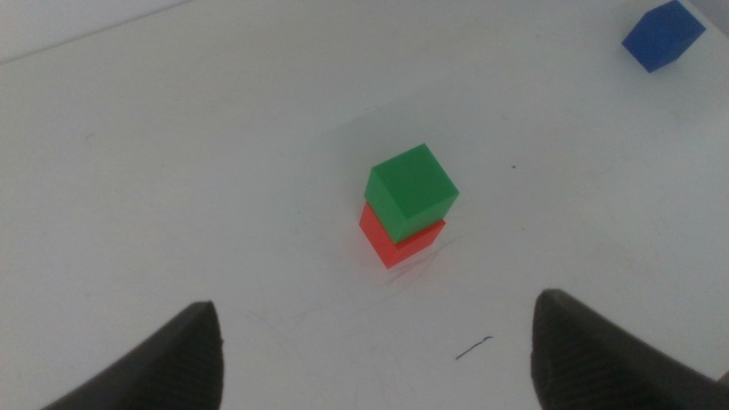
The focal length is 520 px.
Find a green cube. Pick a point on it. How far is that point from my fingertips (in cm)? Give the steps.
Where the fingertips would meet: at (381, 339), depth ≈ 11.9 cm
Green cube: at (411, 193), depth ≈ 37.9 cm
Ahead = object depth - fingertip depth = 37.9 - 11.9 = 26.0 cm
Right of the fingertips ≈ 3.1 cm
Down from the fingertips ≈ -4.0 cm
Distance = sqrt(ahead^2 + right^2 + down^2) = sqrt(26.0^2 + 3.1^2 + (-4.0)^2) = 26.5 cm
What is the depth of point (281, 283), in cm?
45.5
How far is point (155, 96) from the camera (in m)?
0.537
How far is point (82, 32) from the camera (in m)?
0.530
